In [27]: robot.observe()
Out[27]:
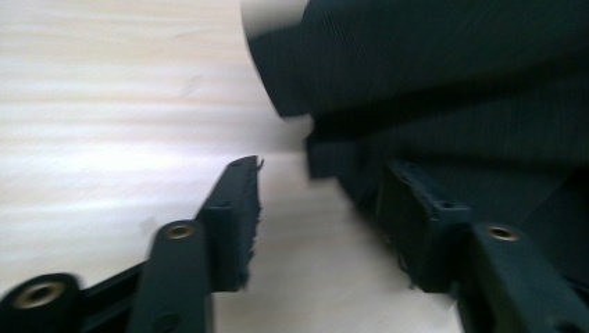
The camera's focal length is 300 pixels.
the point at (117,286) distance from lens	6.3cm.
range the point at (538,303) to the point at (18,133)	18.6cm.
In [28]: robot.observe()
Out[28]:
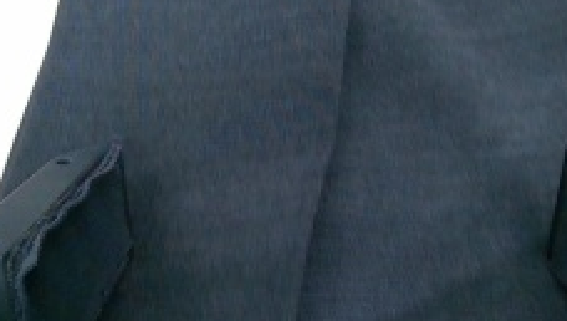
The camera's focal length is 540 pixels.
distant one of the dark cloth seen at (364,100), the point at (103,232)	The dark cloth seen at (364,100).
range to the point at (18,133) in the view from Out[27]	13.2cm.
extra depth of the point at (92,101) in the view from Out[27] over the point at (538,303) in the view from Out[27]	10.0cm.
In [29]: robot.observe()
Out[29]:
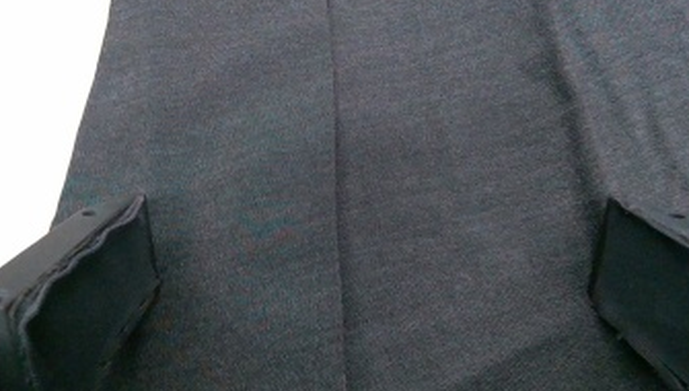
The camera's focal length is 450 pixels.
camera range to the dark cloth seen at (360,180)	10.5cm.
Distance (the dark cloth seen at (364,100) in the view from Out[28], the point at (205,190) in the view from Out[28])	3.9cm.
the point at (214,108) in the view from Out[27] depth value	16.4cm.
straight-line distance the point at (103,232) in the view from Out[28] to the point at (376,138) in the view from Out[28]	5.7cm.
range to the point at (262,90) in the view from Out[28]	11.2cm.
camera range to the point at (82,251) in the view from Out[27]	11.7cm.
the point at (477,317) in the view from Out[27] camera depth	6.3cm.
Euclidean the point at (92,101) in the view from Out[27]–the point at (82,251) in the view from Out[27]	7.5cm.
